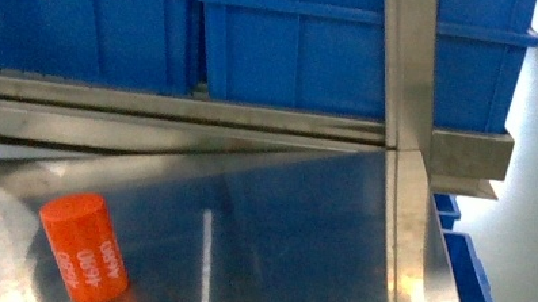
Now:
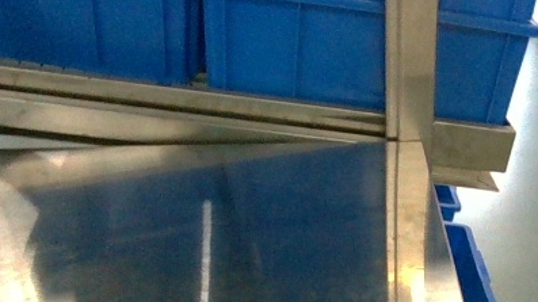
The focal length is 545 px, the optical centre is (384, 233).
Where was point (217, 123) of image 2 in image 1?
[217, 133]
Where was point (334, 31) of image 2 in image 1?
[333, 42]
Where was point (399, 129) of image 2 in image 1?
[398, 138]
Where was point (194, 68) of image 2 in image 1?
[195, 78]
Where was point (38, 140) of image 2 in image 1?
[40, 150]
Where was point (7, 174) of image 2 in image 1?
[8, 183]
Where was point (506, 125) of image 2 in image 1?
[504, 134]
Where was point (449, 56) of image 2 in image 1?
[447, 66]
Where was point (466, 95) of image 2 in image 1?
[465, 104]
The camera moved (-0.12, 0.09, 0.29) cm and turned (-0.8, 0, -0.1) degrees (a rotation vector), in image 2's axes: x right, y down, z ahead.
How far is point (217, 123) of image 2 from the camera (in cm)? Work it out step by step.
Match in image 1: (217, 133)
Lens distortion: small
Corrected for the turn = (217, 133) rotated by (0.8, 0, 0.1) degrees = (217, 125)
Shift in y = 125 − 123 = 2 px, too small to triangulate
Estimated depth ≈ 75.4 cm
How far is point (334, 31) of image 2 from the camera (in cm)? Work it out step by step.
Match in image 1: (333, 42)
Lens distortion: small
Corrected for the turn = (333, 42) rotated by (0.8, 0, 0.1) degrees = (333, 33)
Shift in y = 33 − 31 = 2 px, too small to triangulate
Estimated depth ≈ 75.9 cm
